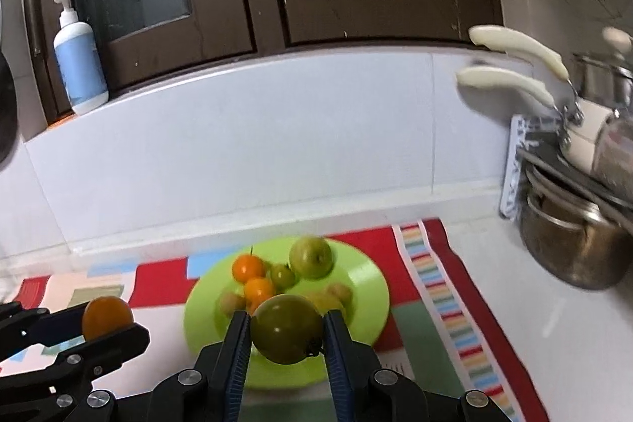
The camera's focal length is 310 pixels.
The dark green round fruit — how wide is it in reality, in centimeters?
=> 2.8
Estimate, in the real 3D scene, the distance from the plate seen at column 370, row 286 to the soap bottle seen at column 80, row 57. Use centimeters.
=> 46.4
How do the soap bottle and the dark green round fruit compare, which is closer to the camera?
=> dark green round fruit
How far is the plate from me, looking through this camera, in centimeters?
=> 31.8
